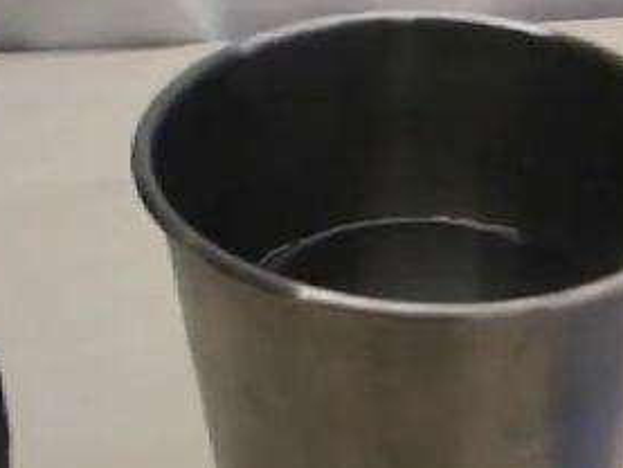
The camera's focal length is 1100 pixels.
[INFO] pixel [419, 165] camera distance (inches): 8.5
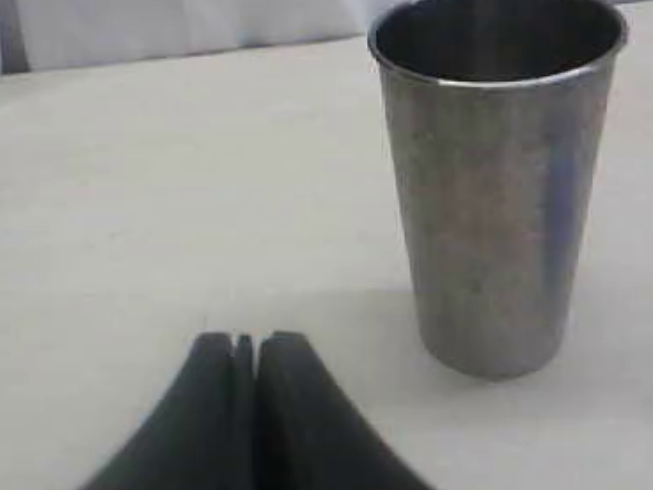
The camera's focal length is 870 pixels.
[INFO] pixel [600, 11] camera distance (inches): 12.6
